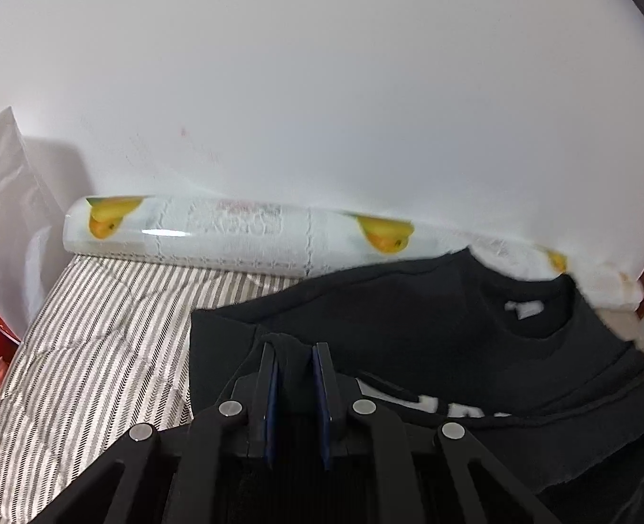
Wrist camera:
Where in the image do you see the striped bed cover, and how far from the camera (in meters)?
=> (100, 341), 0.155 m
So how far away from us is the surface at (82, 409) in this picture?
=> 0.117 m
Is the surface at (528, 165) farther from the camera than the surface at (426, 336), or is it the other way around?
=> The surface at (528, 165)
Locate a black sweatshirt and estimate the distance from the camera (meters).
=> (418, 322), 0.185 m
